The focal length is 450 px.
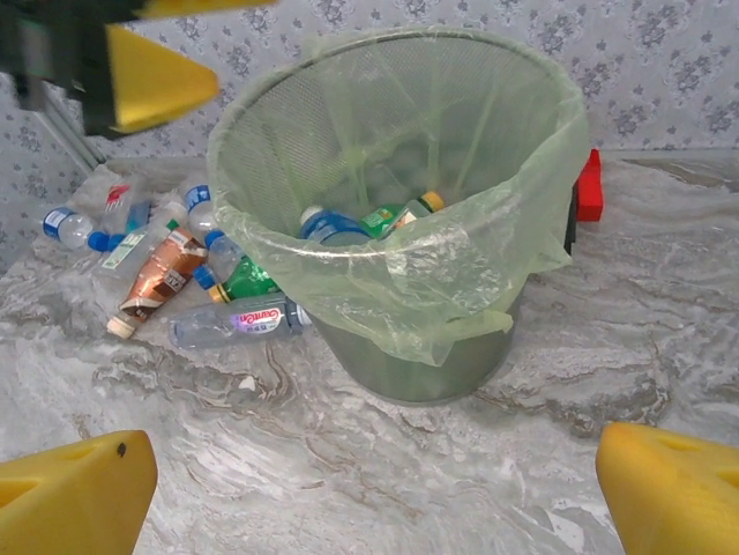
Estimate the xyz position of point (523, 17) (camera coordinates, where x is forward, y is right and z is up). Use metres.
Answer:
(0.568, 0.194, 0.330)

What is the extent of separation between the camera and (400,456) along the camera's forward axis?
454mm

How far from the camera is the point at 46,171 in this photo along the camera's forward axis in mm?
873

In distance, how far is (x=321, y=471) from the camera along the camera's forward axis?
46.0 cm

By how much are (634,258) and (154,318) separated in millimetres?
634

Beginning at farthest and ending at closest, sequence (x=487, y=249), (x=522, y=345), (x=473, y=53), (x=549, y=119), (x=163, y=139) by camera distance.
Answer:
(x=163, y=139) > (x=522, y=345) > (x=473, y=53) > (x=549, y=119) > (x=487, y=249)

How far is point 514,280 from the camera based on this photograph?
0.240 m

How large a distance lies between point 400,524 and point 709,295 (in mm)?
413

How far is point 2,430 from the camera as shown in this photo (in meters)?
0.563

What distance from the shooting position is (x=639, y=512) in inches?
3.16

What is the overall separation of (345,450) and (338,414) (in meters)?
0.040

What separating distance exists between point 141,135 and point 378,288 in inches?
32.52

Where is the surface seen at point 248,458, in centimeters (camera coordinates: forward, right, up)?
(48.2, -13.1, -19.3)

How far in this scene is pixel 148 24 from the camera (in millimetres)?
688

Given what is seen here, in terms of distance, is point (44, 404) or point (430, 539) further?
point (44, 404)

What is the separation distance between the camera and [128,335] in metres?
0.613

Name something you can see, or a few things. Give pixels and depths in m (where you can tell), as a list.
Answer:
- brown-label bottle [162,272]: 0.612 m
- clear bottle [231,322]

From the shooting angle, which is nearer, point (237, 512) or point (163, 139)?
point (237, 512)
